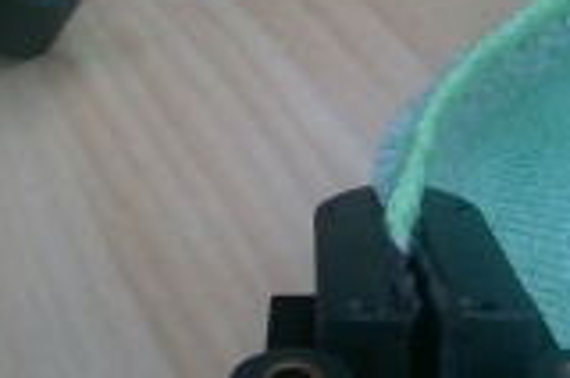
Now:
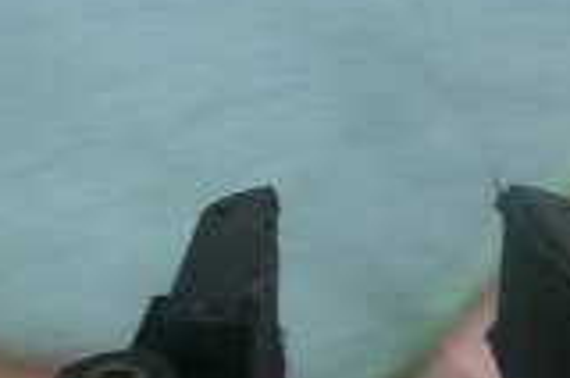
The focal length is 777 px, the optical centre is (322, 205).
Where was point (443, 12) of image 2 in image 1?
out of view
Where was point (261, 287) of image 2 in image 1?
on the gripper
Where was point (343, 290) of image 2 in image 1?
out of view
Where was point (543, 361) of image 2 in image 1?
on the gripper
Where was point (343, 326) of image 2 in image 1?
out of view
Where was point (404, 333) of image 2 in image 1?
out of view
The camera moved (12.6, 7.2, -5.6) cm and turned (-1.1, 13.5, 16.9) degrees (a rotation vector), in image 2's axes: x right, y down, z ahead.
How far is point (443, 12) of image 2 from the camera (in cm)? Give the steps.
In image 1: out of view, so can't triangulate
Estimated depth ~ 17.5 cm
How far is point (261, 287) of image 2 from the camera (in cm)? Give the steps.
In image 1: it moves with the camera, so can't triangulate
Estimated depth ~ 8.1 cm
